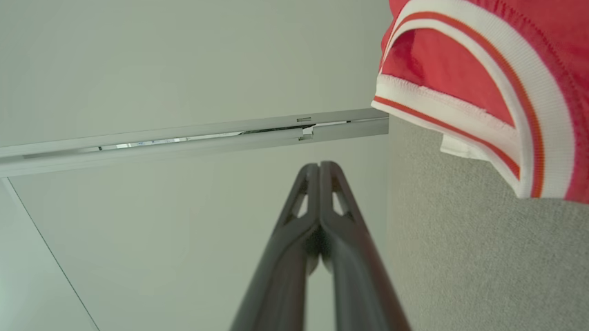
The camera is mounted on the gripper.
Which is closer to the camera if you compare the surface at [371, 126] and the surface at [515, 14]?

For the surface at [371, 126] versus the surface at [515, 14], closer to the camera is the surface at [515, 14].

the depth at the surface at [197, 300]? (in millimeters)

The distance between the lens and the surface at [197, 300] is 1124 millimeters.

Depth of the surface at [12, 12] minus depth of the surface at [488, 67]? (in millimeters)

Along the optical axis, the surface at [12, 12] is offset behind the surface at [488, 67] by 552 millimeters.

